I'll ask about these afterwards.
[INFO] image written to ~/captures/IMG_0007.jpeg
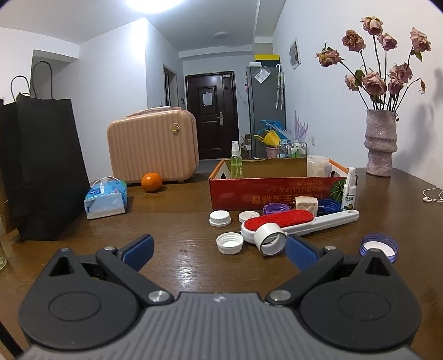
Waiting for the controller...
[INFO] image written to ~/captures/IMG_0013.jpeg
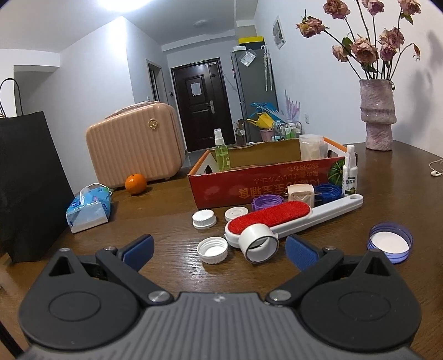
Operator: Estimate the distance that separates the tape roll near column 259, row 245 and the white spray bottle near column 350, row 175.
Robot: The distance is about 8.2 inches.
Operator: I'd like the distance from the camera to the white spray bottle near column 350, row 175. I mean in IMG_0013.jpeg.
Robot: Approximately 11.9 inches.
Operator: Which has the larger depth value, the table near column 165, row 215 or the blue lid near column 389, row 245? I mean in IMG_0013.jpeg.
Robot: The table is more distant.
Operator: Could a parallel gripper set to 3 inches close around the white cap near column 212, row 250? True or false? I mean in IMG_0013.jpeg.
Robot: true
